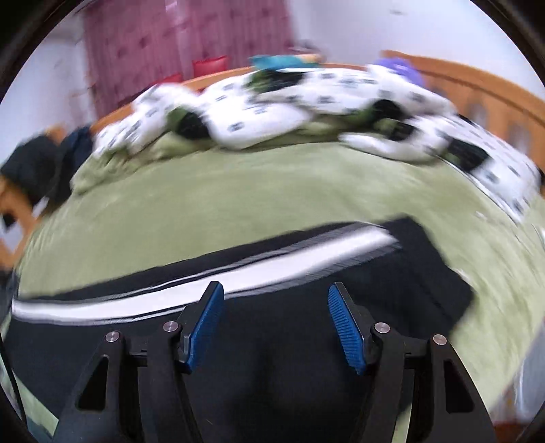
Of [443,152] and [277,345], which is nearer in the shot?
[277,345]

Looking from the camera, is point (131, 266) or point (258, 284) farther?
point (131, 266)

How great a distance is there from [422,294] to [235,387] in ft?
0.625

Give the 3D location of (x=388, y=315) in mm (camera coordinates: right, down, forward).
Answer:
(104, 77, 164)

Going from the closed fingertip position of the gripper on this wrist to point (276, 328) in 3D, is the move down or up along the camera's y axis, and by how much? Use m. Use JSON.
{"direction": "down", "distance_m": 0.054}

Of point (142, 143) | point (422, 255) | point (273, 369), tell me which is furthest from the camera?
point (142, 143)

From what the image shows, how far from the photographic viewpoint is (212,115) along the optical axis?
55.7 centimetres

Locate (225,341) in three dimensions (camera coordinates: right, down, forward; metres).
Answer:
(-0.049, 0.107, 0.182)

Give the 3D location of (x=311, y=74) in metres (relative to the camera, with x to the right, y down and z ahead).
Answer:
(0.105, -0.474, 0.496)

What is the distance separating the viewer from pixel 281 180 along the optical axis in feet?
1.389

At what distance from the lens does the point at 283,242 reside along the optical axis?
0.820 ft

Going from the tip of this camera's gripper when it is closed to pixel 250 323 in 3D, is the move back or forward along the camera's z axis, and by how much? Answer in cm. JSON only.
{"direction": "forward", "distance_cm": 6.2}

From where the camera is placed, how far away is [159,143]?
588 millimetres

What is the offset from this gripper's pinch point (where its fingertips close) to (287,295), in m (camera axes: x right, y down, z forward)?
(0.010, 0.028, 0.078)

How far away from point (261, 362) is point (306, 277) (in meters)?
0.098

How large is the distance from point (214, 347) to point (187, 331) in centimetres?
13.5

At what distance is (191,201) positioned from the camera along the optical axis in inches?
15.89

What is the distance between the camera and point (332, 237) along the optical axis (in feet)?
0.763

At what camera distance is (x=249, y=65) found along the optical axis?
1698 millimetres

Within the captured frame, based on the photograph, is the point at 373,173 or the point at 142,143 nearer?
the point at 373,173

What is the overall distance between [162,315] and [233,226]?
17.9 centimetres

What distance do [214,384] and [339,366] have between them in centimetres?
11.4

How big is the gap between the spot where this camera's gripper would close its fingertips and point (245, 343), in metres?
0.090

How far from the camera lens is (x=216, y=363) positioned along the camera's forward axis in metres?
0.167

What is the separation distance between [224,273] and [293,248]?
0.085 meters

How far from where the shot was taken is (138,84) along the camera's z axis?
1431 mm

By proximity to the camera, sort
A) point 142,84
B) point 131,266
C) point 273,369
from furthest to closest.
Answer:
1. point 142,84
2. point 131,266
3. point 273,369
